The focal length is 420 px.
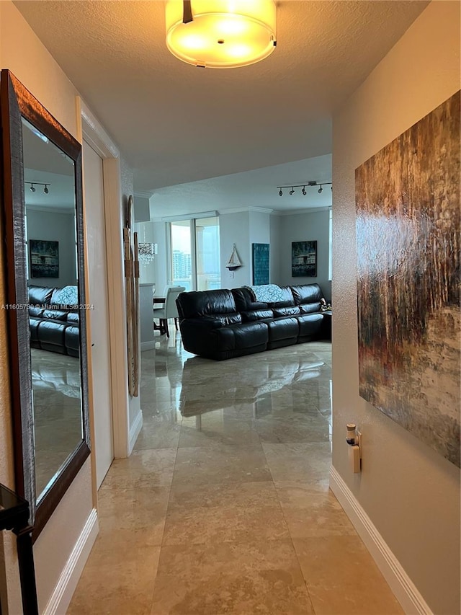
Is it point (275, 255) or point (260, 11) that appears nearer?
point (260, 11)

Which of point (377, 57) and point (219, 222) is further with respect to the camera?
point (219, 222)

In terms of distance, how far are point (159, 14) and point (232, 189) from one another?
6.05 meters

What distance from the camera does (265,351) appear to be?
6.88 meters

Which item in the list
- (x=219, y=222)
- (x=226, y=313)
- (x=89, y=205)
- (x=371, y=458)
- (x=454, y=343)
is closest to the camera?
(x=454, y=343)

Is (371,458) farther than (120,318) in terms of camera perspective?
No

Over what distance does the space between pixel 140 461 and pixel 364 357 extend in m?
1.89

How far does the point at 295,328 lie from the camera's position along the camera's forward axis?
729 cm

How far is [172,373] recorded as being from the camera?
563 centimetres

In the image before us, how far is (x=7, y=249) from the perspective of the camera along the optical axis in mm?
1321

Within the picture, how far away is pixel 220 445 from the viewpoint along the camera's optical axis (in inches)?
130

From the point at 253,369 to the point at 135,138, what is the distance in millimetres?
3666

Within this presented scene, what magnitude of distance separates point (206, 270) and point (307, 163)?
532cm

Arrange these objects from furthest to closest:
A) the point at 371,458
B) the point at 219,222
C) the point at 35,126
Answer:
the point at 219,222 > the point at 371,458 > the point at 35,126

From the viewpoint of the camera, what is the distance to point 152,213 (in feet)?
33.2

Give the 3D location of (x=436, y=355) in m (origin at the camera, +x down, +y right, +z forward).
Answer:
(0.16, 0.67, 1.36)

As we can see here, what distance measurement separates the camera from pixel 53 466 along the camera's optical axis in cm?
169

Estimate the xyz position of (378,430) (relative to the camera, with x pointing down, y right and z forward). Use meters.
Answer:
(0.56, 0.68, 1.92)

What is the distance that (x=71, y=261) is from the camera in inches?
76.2

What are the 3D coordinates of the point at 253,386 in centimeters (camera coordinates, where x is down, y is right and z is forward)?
(93, 28, 492)

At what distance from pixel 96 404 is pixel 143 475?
62 centimetres

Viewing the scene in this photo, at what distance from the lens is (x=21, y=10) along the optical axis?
142 cm

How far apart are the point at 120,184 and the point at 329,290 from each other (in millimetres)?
6817
